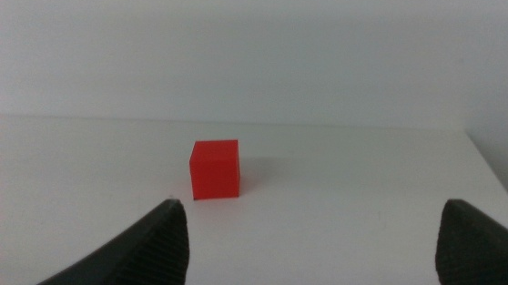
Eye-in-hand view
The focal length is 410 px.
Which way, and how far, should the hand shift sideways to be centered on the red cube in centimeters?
left: 9.0
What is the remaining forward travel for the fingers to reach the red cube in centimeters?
30.5
